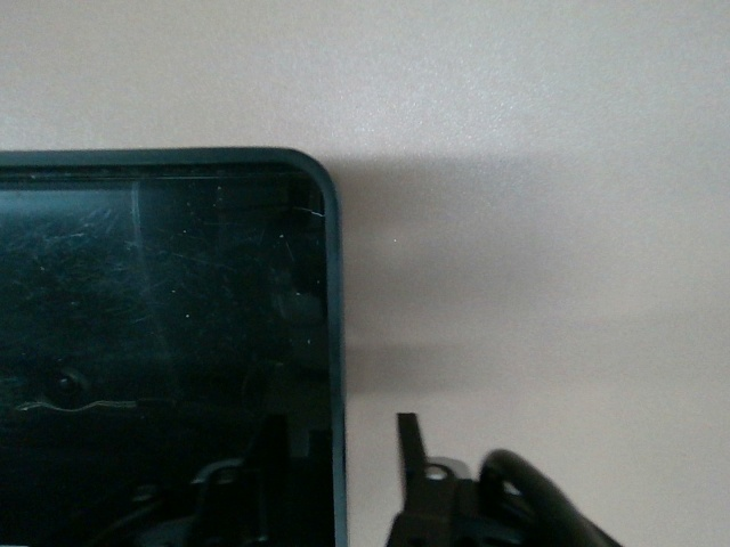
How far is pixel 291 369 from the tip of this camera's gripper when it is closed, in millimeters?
64

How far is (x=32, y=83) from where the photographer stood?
0.20m

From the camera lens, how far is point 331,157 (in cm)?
20.7

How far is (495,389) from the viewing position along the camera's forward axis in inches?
9.28

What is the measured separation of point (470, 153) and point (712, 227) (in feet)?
0.40

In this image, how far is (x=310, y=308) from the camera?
212 mm

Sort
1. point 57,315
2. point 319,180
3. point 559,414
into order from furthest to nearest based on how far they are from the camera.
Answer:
point 559,414, point 57,315, point 319,180

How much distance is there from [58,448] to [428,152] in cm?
24.7

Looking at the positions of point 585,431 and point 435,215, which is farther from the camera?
point 585,431

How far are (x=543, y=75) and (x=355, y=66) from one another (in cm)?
8.4

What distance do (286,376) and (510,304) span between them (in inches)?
4.66

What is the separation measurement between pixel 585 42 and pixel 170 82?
0.610 ft

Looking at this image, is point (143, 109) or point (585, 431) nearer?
point (143, 109)

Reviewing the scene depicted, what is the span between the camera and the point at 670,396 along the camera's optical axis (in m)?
0.23

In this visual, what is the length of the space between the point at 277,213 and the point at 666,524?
0.28 metres

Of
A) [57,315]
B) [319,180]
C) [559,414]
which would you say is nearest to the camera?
[319,180]

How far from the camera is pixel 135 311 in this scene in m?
0.22

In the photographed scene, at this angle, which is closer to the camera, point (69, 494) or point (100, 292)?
point (100, 292)

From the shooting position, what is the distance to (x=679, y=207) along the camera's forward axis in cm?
20.8

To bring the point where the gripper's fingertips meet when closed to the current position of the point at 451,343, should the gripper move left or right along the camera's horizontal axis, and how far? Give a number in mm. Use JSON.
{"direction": "right", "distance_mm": 54}

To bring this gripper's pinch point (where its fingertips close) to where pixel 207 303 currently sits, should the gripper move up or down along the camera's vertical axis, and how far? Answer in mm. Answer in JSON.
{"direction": "up", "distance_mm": 46}

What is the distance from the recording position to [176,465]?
0.23 meters

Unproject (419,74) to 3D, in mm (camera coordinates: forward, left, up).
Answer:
(196, -23, 90)

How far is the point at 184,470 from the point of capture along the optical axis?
0.23 meters

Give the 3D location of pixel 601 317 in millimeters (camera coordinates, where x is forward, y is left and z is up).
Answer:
(224, -119, -21)

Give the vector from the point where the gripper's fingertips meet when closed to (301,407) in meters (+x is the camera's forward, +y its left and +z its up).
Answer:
(0.062, 0.023, -0.008)

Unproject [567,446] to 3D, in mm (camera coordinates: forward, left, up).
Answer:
(244, -111, -95)
